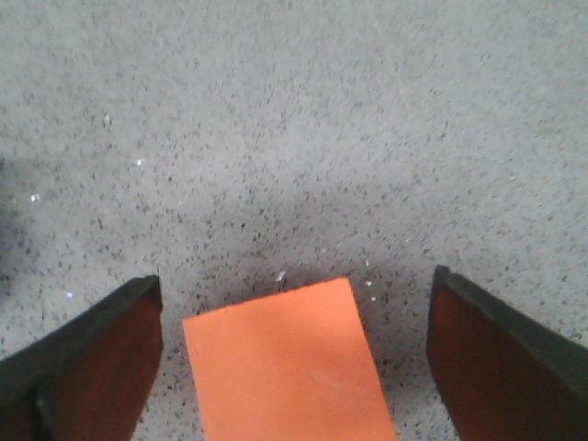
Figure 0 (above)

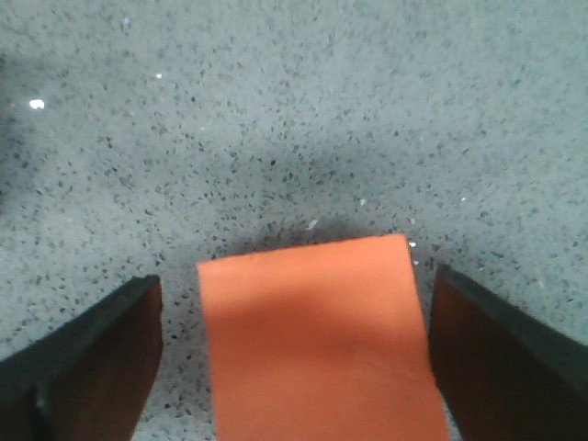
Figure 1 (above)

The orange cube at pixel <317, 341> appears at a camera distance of twelve centimetres.
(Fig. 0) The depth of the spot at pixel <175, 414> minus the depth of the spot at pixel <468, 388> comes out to ten centimetres.
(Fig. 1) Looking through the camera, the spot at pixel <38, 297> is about seventeen centimetres away.
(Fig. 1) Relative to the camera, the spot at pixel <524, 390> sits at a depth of eight centimetres.
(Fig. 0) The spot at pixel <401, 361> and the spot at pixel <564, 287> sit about ten centimetres from each other.
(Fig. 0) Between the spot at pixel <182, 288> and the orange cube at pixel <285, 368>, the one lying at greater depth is the spot at pixel <182, 288>.
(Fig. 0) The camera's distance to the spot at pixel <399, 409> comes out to twenty centimetres.
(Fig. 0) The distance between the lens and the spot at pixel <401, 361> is twenty-one centimetres.
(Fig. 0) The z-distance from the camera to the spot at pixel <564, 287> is twenty-three centimetres.
